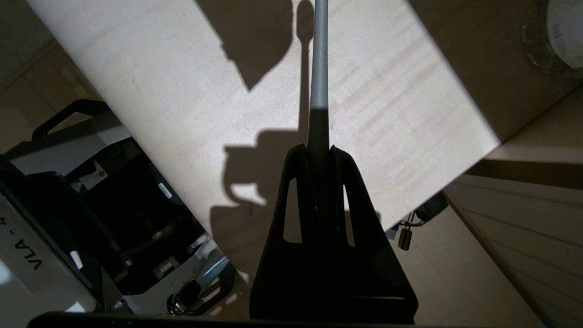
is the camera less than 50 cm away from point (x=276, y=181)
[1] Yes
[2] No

[1] Yes

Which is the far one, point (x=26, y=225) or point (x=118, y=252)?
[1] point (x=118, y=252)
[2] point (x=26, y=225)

[1] point (x=118, y=252)

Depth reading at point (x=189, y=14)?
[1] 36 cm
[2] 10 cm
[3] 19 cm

[3] 19 cm

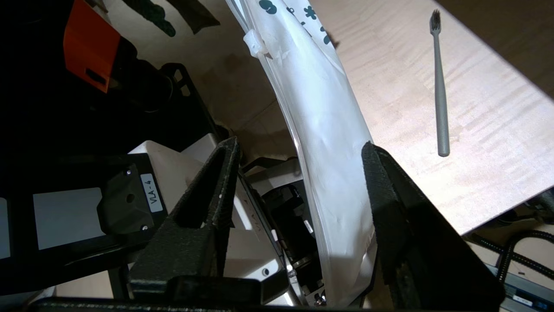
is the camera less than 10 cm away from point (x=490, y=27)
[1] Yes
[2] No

[2] No

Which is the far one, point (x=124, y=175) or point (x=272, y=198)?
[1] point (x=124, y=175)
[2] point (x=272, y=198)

[2] point (x=272, y=198)

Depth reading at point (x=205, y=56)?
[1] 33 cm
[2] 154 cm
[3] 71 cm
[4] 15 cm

[2] 154 cm

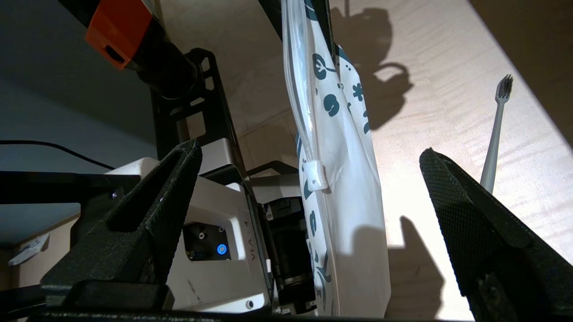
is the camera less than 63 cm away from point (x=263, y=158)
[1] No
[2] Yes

[1] No

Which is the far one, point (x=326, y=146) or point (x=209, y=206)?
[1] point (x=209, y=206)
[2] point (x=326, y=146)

[1] point (x=209, y=206)

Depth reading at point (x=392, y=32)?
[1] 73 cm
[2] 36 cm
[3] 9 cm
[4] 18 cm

[2] 36 cm

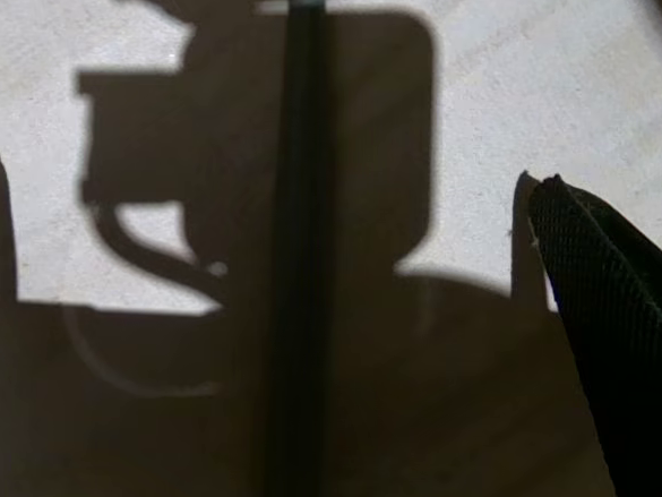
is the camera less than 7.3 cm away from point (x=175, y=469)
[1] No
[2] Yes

[1] No

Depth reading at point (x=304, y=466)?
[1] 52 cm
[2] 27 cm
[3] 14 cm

[3] 14 cm

